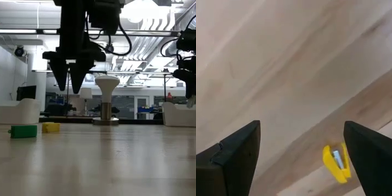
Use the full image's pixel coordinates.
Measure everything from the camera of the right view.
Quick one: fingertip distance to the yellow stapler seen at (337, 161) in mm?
105mm
